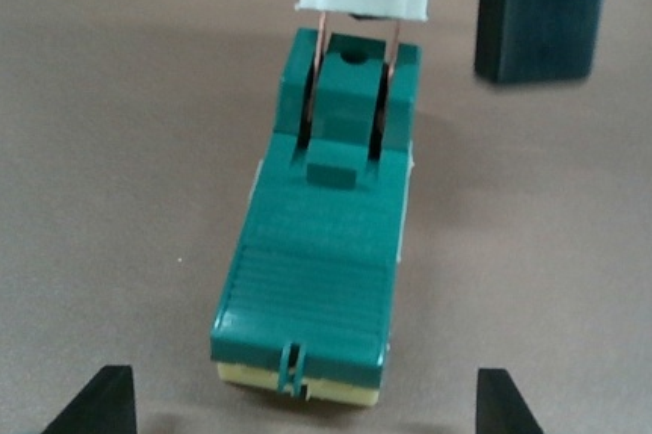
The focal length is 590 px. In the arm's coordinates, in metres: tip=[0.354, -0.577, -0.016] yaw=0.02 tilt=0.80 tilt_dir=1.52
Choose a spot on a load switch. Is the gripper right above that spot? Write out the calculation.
Load switch: at (315, 250)
Where the gripper would land: (305, 402)
Gap right in the image ≈ 0.002 m
Gap up in the image ≈ 0.028 m
Image right, in the arm's axes = (cos(yaw), sin(yaw)) = (cos(0.02), sin(0.02)) = (1.000, 0.020)
Image up, in the arm's axes = (-sin(yaw), cos(yaw)) = (-0.020, 1.000)
Move = gap right * image right + gap up * image up = 0.002 * (1.000, 0.020) + 0.028 * (-0.020, 1.000) = (0.001, 0.028) m
Goal = tip + move = (0.354, -0.577) + (0.001, 0.028) = (0.355, -0.549) m
Length of the move = sqrt(0.001^2 + 0.028^2) = 0.028 m
Lined up (within 0.02 m)? 0.028 >= 0.02, so no
